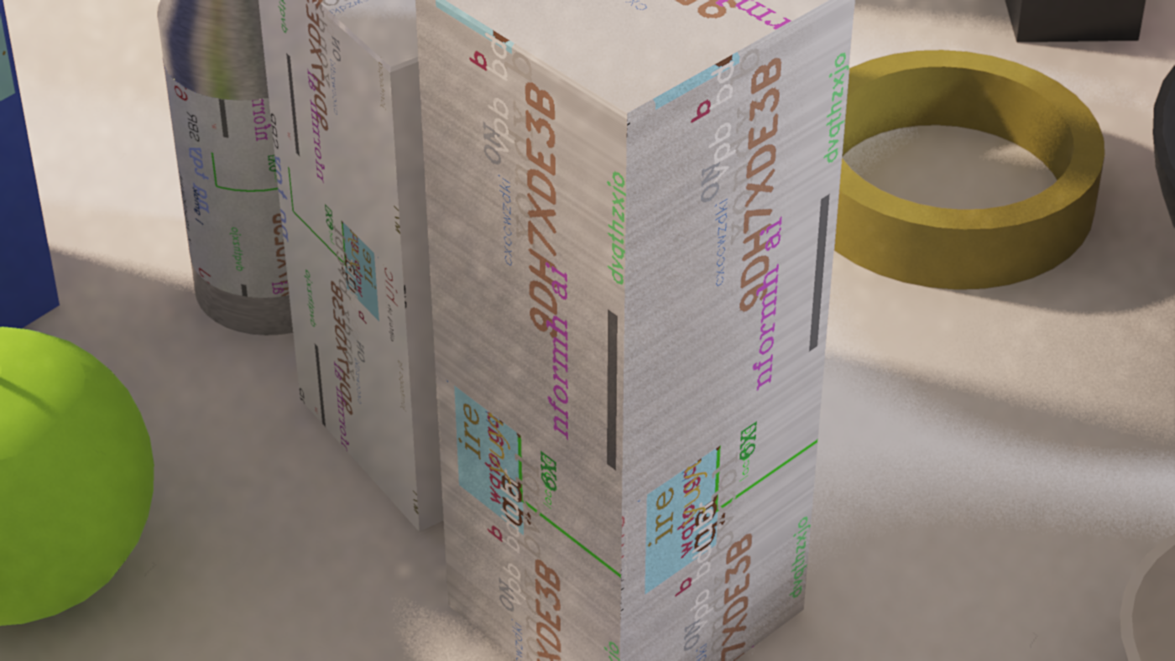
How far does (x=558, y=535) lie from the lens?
60.0 cm

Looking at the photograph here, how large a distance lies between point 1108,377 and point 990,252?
5.4cm

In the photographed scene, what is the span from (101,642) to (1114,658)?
26.7 centimetres

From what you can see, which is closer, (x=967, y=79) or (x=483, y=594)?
(x=483, y=594)

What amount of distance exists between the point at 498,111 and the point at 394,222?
0.293 feet

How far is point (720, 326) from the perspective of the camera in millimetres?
562

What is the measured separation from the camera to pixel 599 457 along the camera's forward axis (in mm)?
568

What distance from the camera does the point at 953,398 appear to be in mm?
727

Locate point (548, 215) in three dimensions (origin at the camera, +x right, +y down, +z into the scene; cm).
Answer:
(-0.8, -2.5, 53.7)

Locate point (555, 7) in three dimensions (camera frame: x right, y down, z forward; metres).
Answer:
(-0.007, -0.069, 0.528)

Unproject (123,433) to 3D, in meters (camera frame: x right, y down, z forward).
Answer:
(-0.119, 0.026, 0.637)

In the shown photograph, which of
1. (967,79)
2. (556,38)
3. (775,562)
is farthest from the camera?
(967,79)

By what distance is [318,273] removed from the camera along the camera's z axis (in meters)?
0.67

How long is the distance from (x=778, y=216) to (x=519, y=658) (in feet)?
0.51

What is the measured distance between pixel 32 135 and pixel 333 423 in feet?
0.61

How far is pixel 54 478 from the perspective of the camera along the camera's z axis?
61.7cm

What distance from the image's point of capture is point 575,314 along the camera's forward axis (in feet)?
1.80

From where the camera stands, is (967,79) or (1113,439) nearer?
(1113,439)

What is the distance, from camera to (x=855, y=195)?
0.76 m

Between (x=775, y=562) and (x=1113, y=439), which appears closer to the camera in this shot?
(x=775, y=562)

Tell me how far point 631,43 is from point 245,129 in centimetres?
20.9

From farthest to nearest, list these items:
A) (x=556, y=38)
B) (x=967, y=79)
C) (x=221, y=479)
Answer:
(x=967, y=79)
(x=221, y=479)
(x=556, y=38)

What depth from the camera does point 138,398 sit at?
2.386 ft
